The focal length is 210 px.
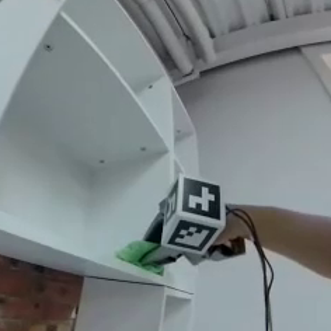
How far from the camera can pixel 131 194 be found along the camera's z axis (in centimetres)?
54.5

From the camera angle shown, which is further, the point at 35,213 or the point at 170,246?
the point at 35,213

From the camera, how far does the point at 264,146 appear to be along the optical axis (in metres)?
1.289

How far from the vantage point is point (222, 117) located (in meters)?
1.483

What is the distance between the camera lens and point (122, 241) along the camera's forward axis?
48.1cm

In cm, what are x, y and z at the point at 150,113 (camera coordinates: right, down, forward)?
(-4.0, -16.1, 68.8)

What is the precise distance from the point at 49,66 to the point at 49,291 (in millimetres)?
537

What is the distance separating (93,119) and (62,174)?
16.5cm

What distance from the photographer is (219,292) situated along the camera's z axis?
0.935 metres

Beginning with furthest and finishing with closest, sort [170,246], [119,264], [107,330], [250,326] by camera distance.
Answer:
[250,326], [107,330], [170,246], [119,264]

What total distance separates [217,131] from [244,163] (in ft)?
0.905

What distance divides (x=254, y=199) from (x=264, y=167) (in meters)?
0.193

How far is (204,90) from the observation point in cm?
165.4

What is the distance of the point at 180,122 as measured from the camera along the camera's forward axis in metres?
0.925

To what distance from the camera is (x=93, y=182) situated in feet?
2.014

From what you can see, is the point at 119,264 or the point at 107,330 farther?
the point at 107,330

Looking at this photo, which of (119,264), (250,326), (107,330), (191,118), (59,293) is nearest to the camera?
(119,264)

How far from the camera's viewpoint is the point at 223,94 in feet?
5.169

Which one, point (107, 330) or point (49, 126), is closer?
point (107, 330)

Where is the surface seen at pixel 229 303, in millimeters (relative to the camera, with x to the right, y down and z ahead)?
(342, 597, 896)

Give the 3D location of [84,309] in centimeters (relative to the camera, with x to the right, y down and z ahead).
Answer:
(-17.9, 35.7, 42.1)

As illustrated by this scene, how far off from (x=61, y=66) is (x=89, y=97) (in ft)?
0.277

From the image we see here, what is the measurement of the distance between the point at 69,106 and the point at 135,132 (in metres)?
0.160
